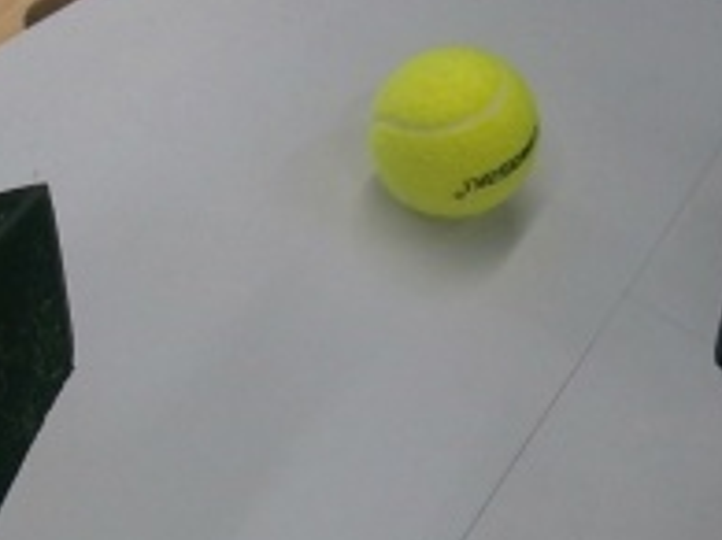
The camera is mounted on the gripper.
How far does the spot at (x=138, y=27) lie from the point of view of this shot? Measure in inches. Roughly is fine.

16 inches

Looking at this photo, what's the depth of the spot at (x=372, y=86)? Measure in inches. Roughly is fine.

15 inches

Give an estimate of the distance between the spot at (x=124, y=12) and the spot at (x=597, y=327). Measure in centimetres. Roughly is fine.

27 centimetres

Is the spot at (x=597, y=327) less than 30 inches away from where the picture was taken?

yes

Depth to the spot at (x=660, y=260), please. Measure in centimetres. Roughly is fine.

34 centimetres

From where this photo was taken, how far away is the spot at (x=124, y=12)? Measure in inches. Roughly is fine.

16 inches

